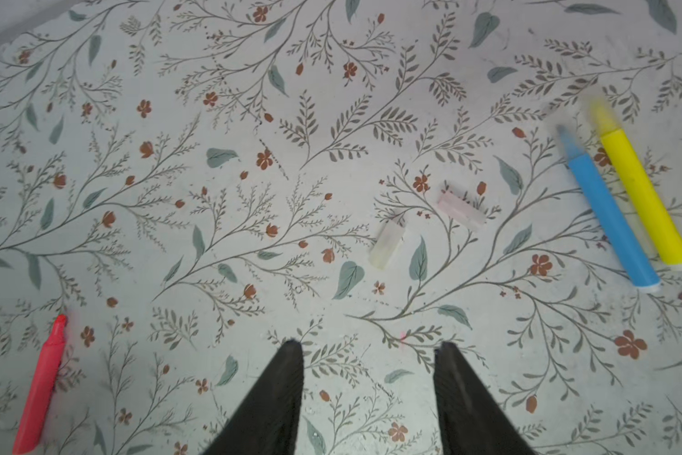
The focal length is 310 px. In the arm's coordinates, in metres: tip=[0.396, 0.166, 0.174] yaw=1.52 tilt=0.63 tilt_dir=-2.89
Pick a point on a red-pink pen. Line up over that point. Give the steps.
Red-pink pen: at (40, 385)
Spot straight below the gripper: (406, 277)
Offset right in the picture ≈ -0.341 m
Offset up in the picture ≈ -0.097 m
Picture right, in the arm's axes = (cos(yaw), sin(yaw)) = (cos(1.52), sin(1.52)) = (0.051, 0.999)
Picture up, in the arm's axes = (-sin(yaw), cos(yaw)) = (-0.999, 0.051)
Move = offset right * picture right + offset up * picture up = -0.341 * (0.051, 0.999) + (-0.097) * (-0.999, 0.051) = (0.080, -0.346) m
Target = tip + move = (0.396, 0.166) + (0.080, -0.346) = (0.476, -0.180) m
Length of the move = sqrt(0.080^2 + (-0.346)^2) = 0.355 m
Lined up already (within 0.02 m)? 0.355 >= 0.02, so no
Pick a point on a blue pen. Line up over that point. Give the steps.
Blue pen: at (609, 218)
Spot straight below the gripper: (406, 277)
Offset right in the picture ≈ 0.145 m
Offset up in the picture ≈ 0.042 m
Picture right, in the arm's axes = (cos(yaw), sin(yaw)) = (cos(1.52), sin(1.52)) = (0.051, 0.999)
Picture up, in the arm's axes = (-sin(yaw), cos(yaw)) = (-0.999, 0.051)
Move = offset right * picture right + offset up * picture up = 0.145 * (0.051, 0.999) + 0.042 * (-0.999, 0.051) = (-0.035, 0.147) m
Target = tip + move = (0.396, 0.166) + (-0.035, 0.147) = (0.361, 0.313) m
Length of the move = sqrt((-0.035)^2 + 0.147^2) = 0.151 m
Lined up already (within 0.02 m)? 0.151 >= 0.02, so no
